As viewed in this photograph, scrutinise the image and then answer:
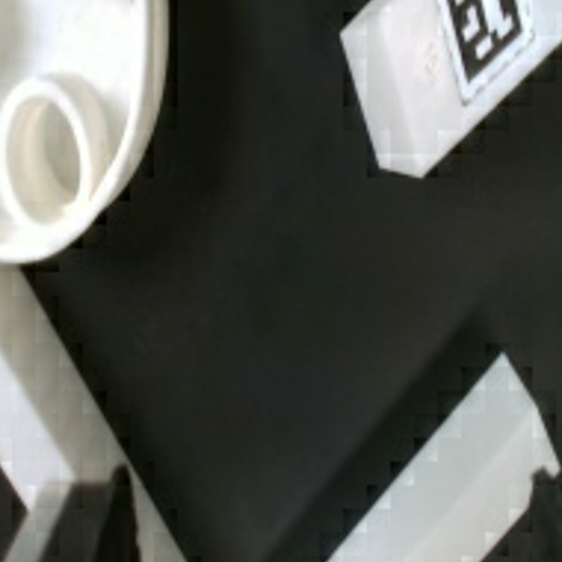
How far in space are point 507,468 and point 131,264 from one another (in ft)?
0.53

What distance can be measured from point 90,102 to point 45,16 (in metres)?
0.03

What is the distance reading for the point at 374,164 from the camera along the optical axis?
0.638 feet

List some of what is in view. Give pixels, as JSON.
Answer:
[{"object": "seat disc", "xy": [39, 75]}]

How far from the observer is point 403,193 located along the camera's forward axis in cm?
19.6

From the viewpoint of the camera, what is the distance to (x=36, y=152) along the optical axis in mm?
181

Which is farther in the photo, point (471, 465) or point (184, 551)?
point (184, 551)

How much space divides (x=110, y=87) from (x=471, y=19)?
0.429 feet

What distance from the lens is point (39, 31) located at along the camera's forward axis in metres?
0.18

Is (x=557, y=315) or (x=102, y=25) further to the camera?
(x=557, y=315)

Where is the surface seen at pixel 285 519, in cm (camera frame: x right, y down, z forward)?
(0.2, 6.4, 22.4)

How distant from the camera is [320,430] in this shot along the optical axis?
0.709ft

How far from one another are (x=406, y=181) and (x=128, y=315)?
0.12 metres

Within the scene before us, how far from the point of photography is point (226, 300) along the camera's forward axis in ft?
0.67

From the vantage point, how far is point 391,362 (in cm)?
21.0

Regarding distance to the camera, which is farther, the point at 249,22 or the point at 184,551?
the point at 184,551

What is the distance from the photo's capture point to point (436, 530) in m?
0.19

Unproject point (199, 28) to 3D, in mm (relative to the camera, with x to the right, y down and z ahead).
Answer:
(-32, -56, 186)
